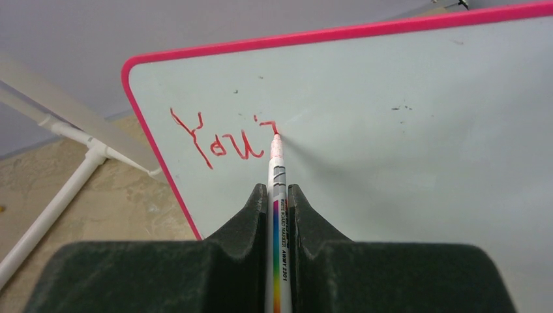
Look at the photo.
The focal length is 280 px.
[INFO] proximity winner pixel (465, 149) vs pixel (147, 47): pixel (465, 149)
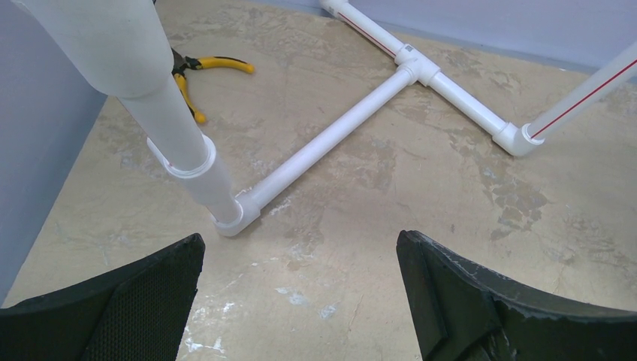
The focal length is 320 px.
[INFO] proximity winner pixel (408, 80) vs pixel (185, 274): pixel (185, 274)
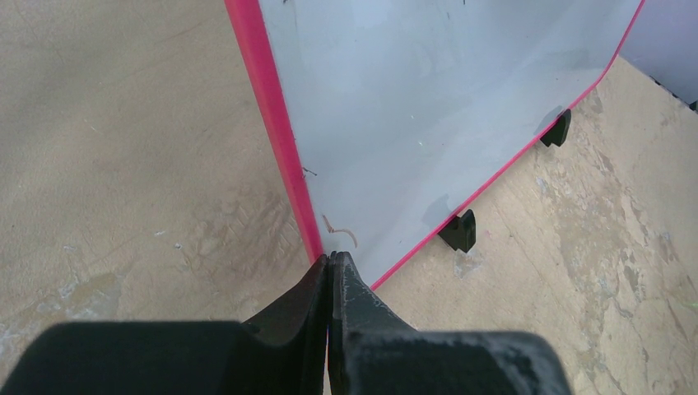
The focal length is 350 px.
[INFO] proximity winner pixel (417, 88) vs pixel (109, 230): pixel (417, 88)
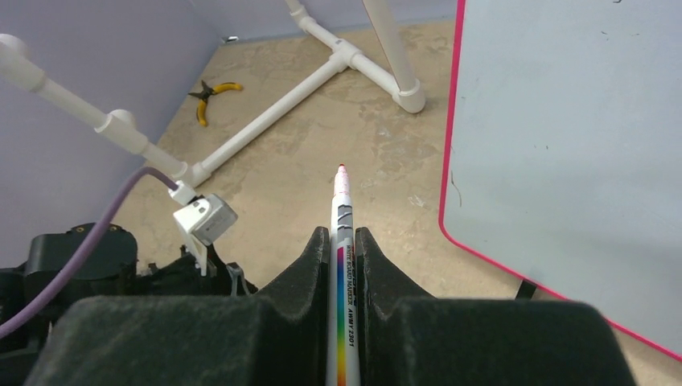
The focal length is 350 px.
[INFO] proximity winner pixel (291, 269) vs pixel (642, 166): pixel (291, 269)
